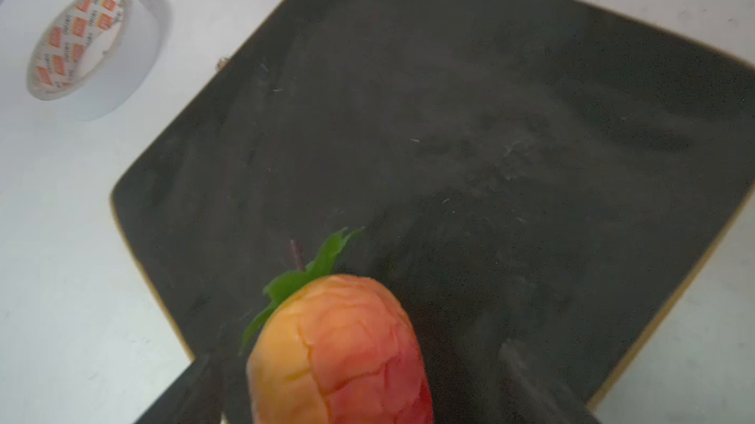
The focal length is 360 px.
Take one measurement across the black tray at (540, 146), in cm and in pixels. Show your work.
True span ≈ 21.5 cm
Opposite edges: (207, 85), (668, 301)
Span in the image = √((668 - 207)² + (301 - 85)²) = 509 px
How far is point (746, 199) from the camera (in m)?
0.11
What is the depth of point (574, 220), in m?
0.12
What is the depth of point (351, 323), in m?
0.09
